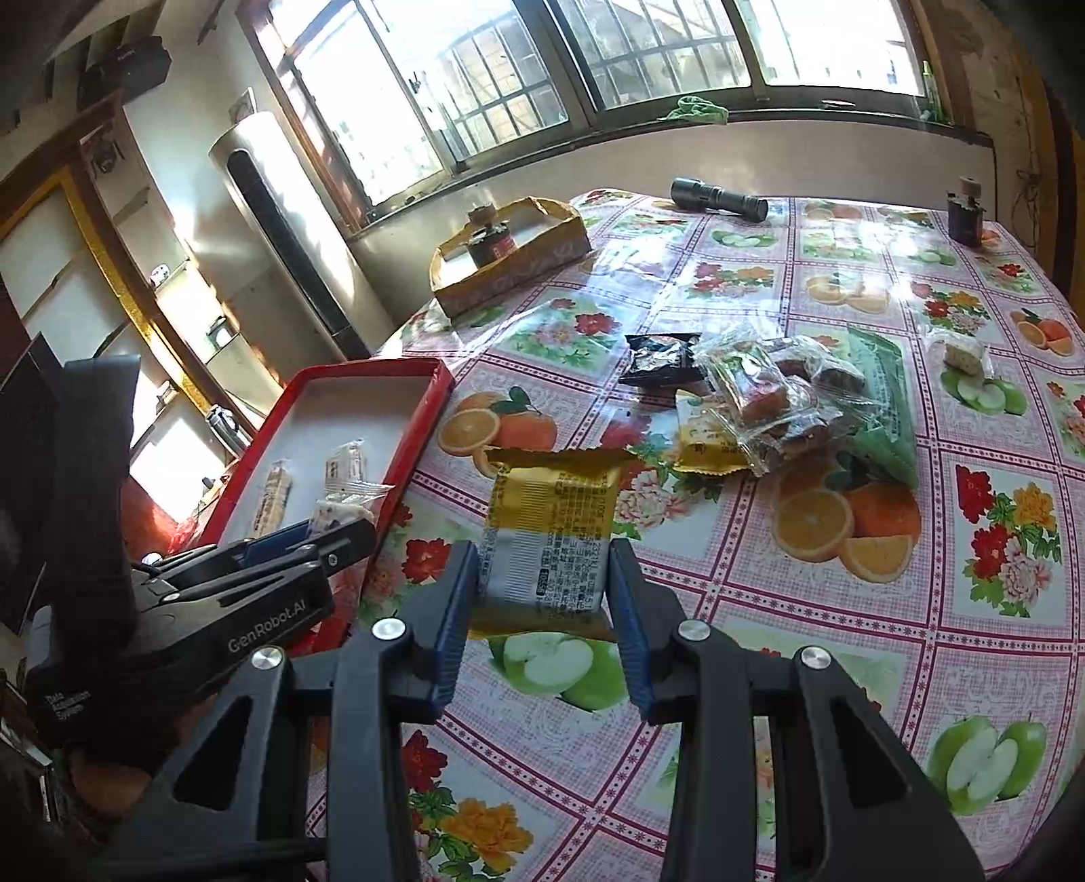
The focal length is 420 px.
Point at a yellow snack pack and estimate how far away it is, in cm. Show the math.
Location: (544, 546)
Edges: (545, 629), (563, 450)
Apparent size = √((563 - 545)² + (629 - 450)²) = 180 px
True size ≈ 5.4 cm
Depth = focal length × true size / apparent size = 420 × 5.4 / 180 = 12.6 cm
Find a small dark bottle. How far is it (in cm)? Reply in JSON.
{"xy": [491, 240], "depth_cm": 44.9}
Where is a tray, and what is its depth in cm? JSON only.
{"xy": [390, 402], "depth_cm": 33.6}
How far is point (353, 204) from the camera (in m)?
1.718
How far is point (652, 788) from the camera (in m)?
0.127
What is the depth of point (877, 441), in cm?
16.7
